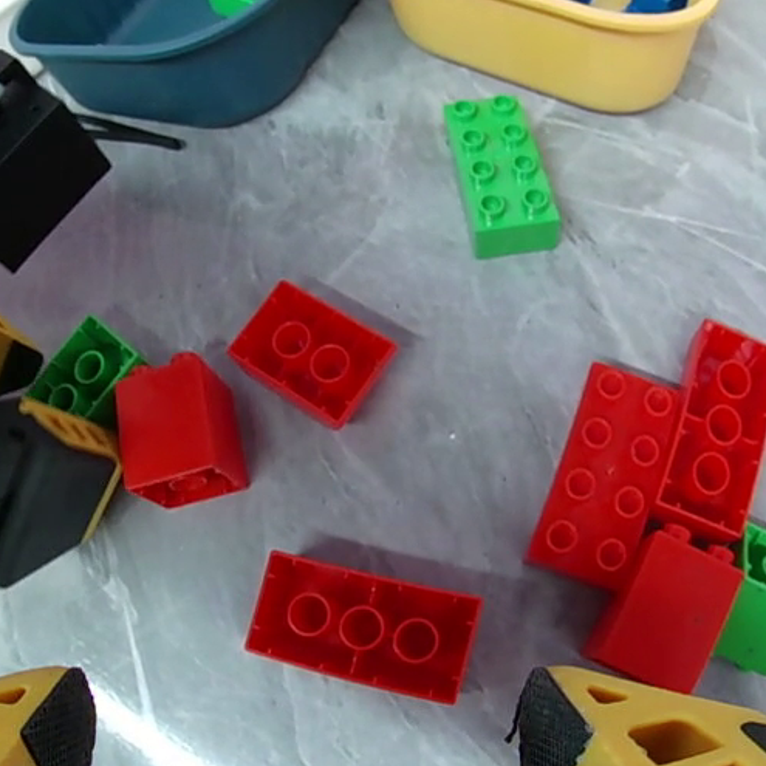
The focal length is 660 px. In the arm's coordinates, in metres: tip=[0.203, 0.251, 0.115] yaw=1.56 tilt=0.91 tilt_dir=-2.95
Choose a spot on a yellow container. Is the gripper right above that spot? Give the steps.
Yellow container: pixel (595, 56)
Going straight down, the gripper lands at: (387, 677)
Error right in the image ≈ 0.098 m
Error up in the image ≈ 0.203 m
Image right, in the arm's axes = (cos(yaw), sin(yaw)) = (cos(1.56), sin(1.56)) = (0.011, 1.000)
Image up, in the arm's axes = (-sin(yaw), cos(yaw)) = (-1.000, 0.011)
Move = error right * image right + error up * image up = 0.098 * (0.011, 1.000) + 0.203 * (-1.000, 0.011) = (-0.202, 0.100) m
New position = tip + move = (0.203, 0.251) + (-0.202, 0.100) = (0.001, 0.351) m
Length of the move = sqrt((-0.202)^2 + 0.100^2) = 0.225 m
Lined up (within 0.02 m)? 0.225 >= 0.02, so no
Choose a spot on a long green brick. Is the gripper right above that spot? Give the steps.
Long green brick: pixel (505, 183)
Going straight down, the gripper lands at: (387, 677)
Error right in the image ≈ 0.052 m
Error up in the image ≈ 0.161 m
Image right, in the arm's axes = (cos(yaw), sin(yaw)) = (cos(1.56), sin(1.56)) = (0.011, 1.000)
Image up, in the arm's axes = (-sin(yaw), cos(yaw)) = (-1.000, 0.011)
Move = error right * image right + error up * image up = 0.052 * (0.011, 1.000) + 0.161 * (-1.000, 0.011) = (-0.160, 0.054) m
New position = tip + move = (0.203, 0.251) + (-0.160, 0.054) = (0.043, 0.305) m
Length of the move = sqrt((-0.160)^2 + 0.054^2) = 0.169 m
Lined up (within 0.02 m)? 0.169 >= 0.02, so no
